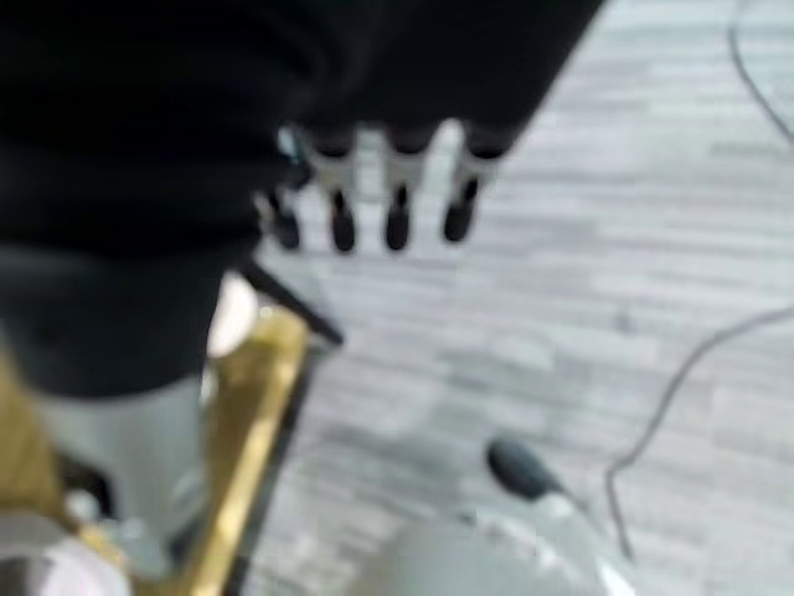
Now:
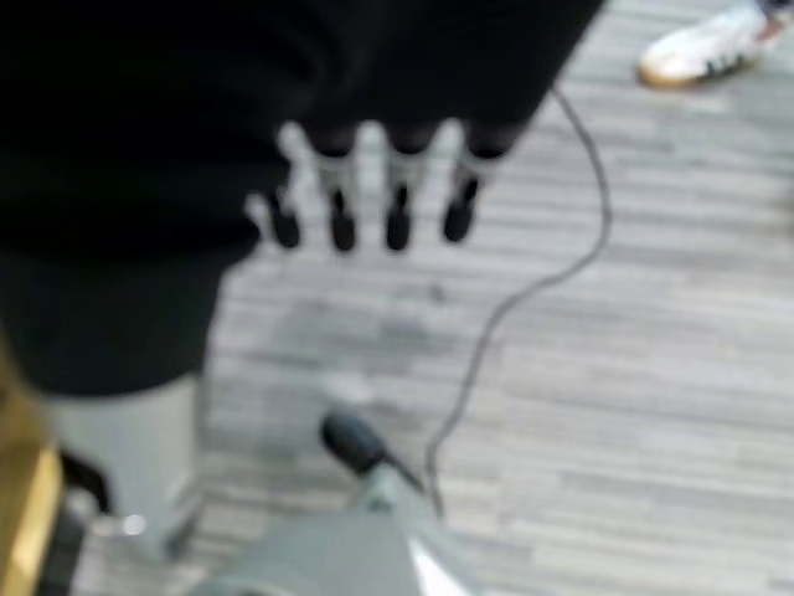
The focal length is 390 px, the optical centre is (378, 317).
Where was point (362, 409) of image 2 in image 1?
[530, 439]
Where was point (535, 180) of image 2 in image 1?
[748, 202]
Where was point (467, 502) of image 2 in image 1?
[662, 562]
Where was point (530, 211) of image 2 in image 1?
[743, 236]
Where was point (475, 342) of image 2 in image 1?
[669, 379]
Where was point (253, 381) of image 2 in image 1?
[420, 398]
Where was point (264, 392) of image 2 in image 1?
[430, 410]
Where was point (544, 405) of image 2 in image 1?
[766, 462]
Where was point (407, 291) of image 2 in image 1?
[586, 319]
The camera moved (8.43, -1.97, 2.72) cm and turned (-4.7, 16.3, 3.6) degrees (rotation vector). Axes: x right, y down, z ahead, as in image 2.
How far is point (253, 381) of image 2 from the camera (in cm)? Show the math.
Match in image 1: (420, 398)
Lens distortion: small
Without the rotation = (420, 398) rotated by (4.7, -16.3, -3.6) degrees = (312, 366)
Disparity in x = 312 - 253 = 59 px
Pixels from centre = 312 - 378 = -66 px
Depth = (focal length * move right - pixels from centre * move ahead) / disparity = (390 * 8.43 - (-66) * 2.72) / 59 = (3287.7 - (-179.52)) / 59 = 3467.22 / 59 = 58.8 cm
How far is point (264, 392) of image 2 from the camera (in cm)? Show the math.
Match in image 1: (430, 410)
Lens distortion: small
Without the rotation = (430, 410) rotated by (4.7, -16.3, -3.6) degrees = (323, 377)
Disparity in x = 323 - 264 = 59 px
Pixels from centre = 323 - 378 = -55 px
Depth = (focal length * move right - pixels from centre * move ahead) / disparity = (390 * 8.43 - (-55) * 2.72) / 59 = (3287.7 - (-149.6)) / 59 = 3437.3 / 59 = 58.3 cm
